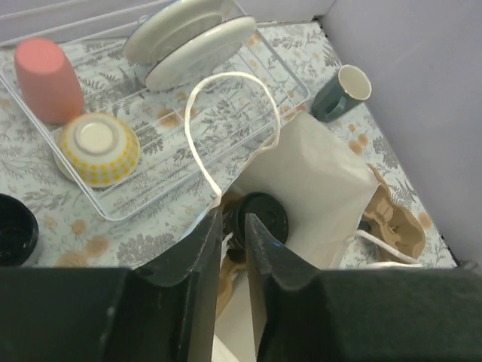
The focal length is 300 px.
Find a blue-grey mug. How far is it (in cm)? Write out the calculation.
Position in the image: (340, 92)
Opposite edges: (327, 82), (353, 108)
Size in the image = sqrt((353 - 327)^2 + (108 - 82)^2) = 37 px
Physical size: about 7.5 cm
Depth = focal length * physical size / size in the image = 300 * 7.5 / 37 = 60.8 cm
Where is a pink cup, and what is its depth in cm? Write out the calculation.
Position in the image: (49, 79)
Opposite edges: (22, 91), (73, 70)
Size in the image = sqrt((73 - 22)^2 + (91 - 70)^2) = 55 px
Physical size: about 7.1 cm
Depth = focal length * physical size / size in the image = 300 * 7.1 / 55 = 38.7 cm
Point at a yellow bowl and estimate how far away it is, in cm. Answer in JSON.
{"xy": [98, 147], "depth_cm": 40.5}
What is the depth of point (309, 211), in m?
0.39
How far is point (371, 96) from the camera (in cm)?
77.7
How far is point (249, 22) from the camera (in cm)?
42.1
